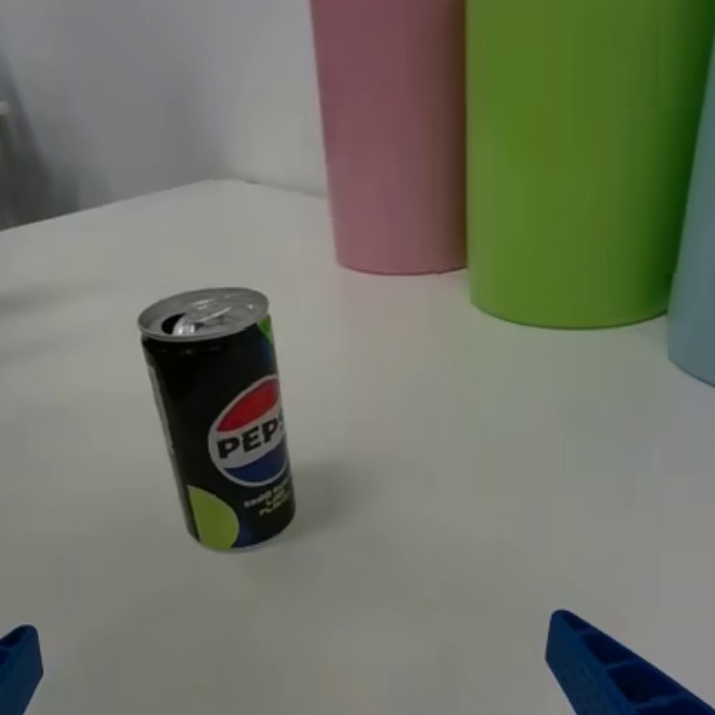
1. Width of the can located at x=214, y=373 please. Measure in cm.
4.8
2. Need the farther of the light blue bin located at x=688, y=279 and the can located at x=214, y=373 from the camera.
light blue bin
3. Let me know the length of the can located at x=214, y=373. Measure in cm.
11.0
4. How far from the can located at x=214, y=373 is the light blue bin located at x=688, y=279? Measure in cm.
29.1
